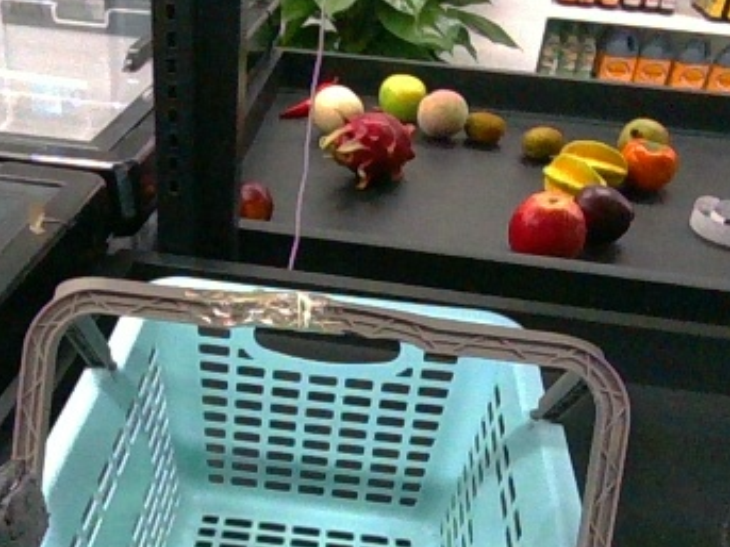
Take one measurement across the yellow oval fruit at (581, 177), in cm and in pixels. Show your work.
Actual size: about 9.6 cm
Endpoints: (543, 168), (603, 183)
Size in pixels = sqrt((603 - 543)^2 + (183 - 168)^2) = 62 px
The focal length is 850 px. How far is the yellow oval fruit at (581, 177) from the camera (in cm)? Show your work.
Distance from the camera = focal length * actual size / size in pixels = 850 * 9.6 / 62 = 131.6 cm
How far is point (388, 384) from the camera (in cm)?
65.2
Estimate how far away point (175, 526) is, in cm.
68.2
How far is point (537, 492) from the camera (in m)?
0.485
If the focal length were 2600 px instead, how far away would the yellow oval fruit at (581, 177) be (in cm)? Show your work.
Distance from the camera = focal length * actual size / size in pixels = 2600 * 9.6 / 62 = 402.6 cm
